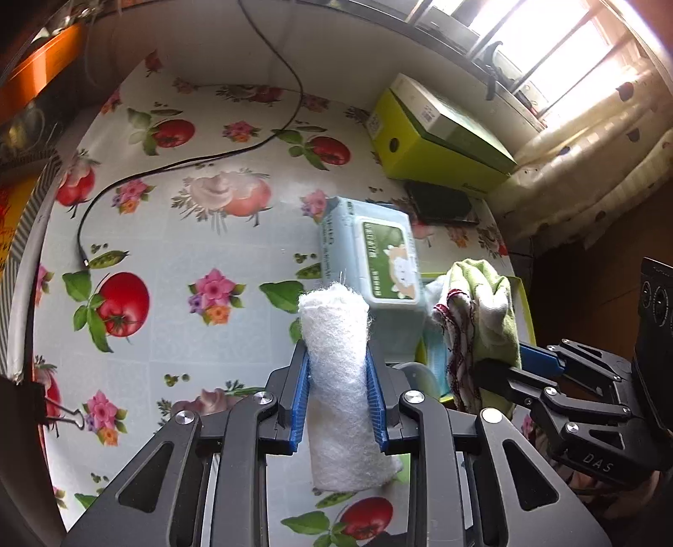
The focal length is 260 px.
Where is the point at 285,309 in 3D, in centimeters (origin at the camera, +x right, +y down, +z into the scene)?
(-5.0, 2.8, 26.1)

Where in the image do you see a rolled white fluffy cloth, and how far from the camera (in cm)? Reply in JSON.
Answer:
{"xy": [341, 379], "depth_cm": 10.2}

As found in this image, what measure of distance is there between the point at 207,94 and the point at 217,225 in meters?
0.292

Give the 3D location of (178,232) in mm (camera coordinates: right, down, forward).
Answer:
(-171, -54, 242)

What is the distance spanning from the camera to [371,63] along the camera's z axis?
33.0 cm

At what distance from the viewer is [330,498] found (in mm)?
203

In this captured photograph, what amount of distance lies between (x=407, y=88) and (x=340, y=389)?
42.7 cm

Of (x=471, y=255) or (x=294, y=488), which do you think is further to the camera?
(x=471, y=255)

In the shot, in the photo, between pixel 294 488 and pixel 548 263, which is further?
pixel 548 263

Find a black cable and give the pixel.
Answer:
(186,163)

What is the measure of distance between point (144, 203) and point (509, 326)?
1.170ft

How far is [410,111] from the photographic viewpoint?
0.319 m

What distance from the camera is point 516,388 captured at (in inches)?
4.08

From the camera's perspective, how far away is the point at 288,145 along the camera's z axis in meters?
0.343

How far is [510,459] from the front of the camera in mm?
50

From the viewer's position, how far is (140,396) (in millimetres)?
176

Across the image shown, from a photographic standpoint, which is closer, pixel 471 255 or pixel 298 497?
pixel 298 497

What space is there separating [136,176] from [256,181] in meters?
0.167

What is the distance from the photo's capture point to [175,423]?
0.061 m
